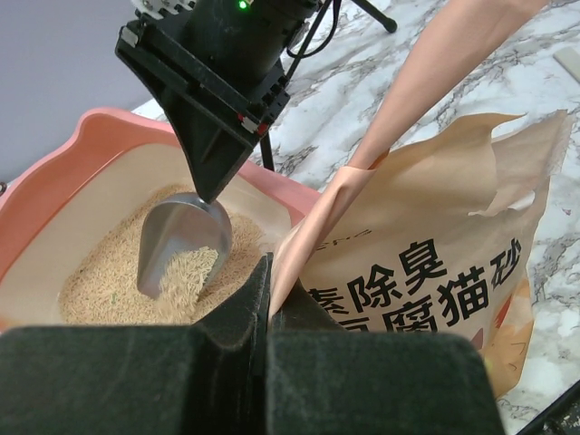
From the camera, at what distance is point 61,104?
1.977 feet

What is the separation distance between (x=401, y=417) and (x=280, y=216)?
41.8 centimetres

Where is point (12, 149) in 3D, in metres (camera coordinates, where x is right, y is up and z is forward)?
(-0.485, 0.126, 0.607)

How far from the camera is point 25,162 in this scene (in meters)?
0.632

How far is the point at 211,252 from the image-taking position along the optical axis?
0.324m

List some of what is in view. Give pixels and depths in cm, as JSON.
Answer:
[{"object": "printed bag", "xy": [435, 255], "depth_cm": 16.3}]

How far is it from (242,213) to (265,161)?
0.256 feet

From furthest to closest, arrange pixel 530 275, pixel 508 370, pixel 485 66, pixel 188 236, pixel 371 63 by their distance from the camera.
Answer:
pixel 371 63 → pixel 485 66 → pixel 530 275 → pixel 188 236 → pixel 508 370

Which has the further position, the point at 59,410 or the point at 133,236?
the point at 133,236

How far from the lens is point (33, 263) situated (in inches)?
16.35

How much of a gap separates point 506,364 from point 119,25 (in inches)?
27.00

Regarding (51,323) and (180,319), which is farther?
(51,323)

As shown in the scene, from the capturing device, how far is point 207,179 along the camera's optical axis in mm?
267

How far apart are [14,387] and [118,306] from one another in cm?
43.1

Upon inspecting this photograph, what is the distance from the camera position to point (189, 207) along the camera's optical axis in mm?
297

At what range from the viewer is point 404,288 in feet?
0.539

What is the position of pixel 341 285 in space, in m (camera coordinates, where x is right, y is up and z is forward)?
(0.021, -0.027, 0.153)

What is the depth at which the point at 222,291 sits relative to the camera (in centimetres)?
39.0
